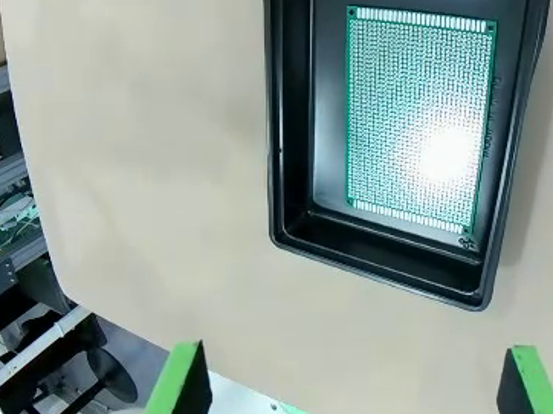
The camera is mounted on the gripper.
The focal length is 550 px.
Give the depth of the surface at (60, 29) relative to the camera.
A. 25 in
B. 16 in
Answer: B
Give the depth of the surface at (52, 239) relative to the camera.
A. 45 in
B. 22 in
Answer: B
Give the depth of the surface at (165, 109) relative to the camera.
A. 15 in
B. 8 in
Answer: A
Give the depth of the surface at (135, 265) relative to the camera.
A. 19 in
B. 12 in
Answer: A
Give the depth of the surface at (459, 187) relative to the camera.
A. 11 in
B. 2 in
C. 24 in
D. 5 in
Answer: A
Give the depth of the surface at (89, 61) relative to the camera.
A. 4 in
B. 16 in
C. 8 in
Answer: B
